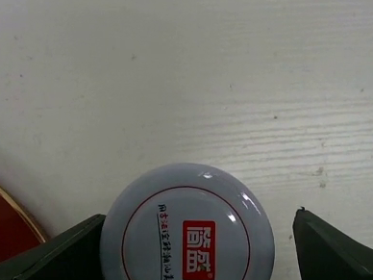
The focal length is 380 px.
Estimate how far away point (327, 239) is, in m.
0.110
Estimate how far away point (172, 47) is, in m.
0.229
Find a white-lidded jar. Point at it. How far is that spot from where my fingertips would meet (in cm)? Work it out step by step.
Where the fingertips would meet: pixel (201, 221), depth ≈ 14.9 cm
White-lidded jar: pixel (186, 248), depth ≈ 13.0 cm
Ahead = object depth − fingertip depth = 13.0 − 14.9 = -1.9 cm
Right of the fingertips ≈ -0.5 cm
Down from the fingertips ≈ 0.7 cm
Total distance = √(ahead² + right² + down²) = √((-1.9)² + (-0.5)² + 0.7²) = 2.1 cm
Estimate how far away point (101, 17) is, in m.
0.232
